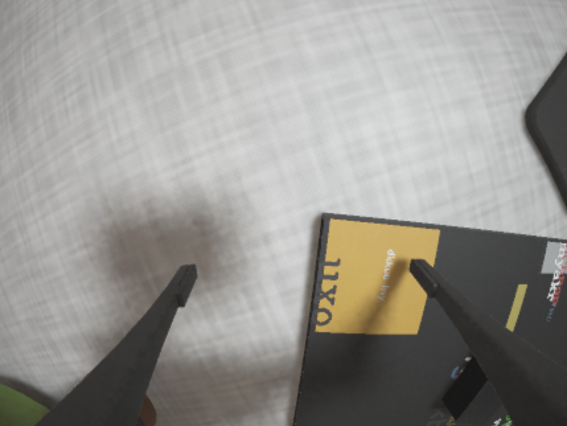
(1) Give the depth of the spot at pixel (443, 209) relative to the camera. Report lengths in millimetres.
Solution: The distance from the camera to the spot at pixel (443, 209) comes out to 118 millimeters.
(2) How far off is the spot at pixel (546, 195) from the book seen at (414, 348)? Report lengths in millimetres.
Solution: In the real scene, the book seen at (414, 348) and the spot at pixel (546, 195) are separated by 107 millimeters, point to point.
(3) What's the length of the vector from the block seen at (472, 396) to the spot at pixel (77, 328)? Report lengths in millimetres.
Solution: The spot at pixel (77, 328) lies at a distance from the block seen at (472, 396) of about 204 millimeters.
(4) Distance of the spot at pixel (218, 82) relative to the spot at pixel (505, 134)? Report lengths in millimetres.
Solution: In the real scene, the spot at pixel (505, 134) and the spot at pixel (218, 82) are separated by 133 millimeters, point to point.
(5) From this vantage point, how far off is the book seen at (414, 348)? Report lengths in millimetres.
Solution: The camera is separated from the book seen at (414, 348) by 116 millimeters.
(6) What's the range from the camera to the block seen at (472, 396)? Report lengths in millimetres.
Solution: The photo places the block seen at (472, 396) at a depth of 101 millimeters.
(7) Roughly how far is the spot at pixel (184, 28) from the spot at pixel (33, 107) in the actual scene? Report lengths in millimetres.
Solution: The 3D distance between the spot at pixel (184, 28) and the spot at pixel (33, 107) comes to 93 millimeters.
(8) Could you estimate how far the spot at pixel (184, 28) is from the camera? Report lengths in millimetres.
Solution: The spot at pixel (184, 28) is at a depth of 110 millimeters.
